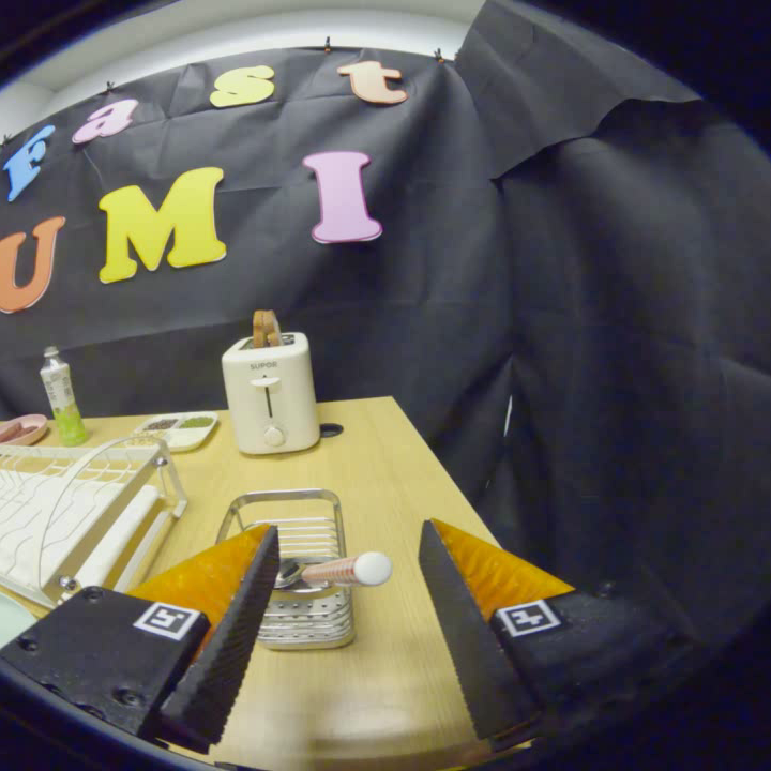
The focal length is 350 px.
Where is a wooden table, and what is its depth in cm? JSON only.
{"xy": [384, 471], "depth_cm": 41.8}
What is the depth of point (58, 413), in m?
0.479
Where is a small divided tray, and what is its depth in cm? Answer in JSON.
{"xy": [179, 429], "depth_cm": 56.7}
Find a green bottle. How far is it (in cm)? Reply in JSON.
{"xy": [62, 398], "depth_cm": 47.7}
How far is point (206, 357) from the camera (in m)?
0.761
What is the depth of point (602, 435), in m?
0.518
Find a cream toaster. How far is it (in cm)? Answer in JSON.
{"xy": [270, 394], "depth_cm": 44.7}
